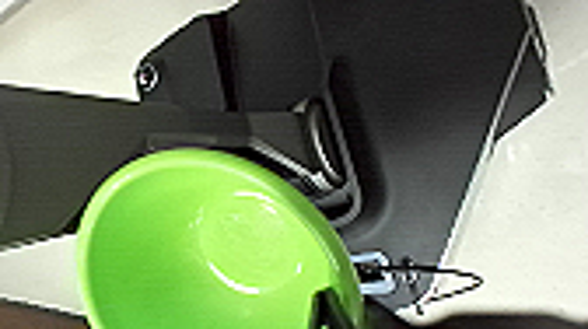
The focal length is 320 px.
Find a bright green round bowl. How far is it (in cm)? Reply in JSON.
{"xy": [222, 239], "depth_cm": 17.2}
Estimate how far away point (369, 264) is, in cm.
40.6
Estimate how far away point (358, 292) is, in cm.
13.2
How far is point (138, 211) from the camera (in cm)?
15.7
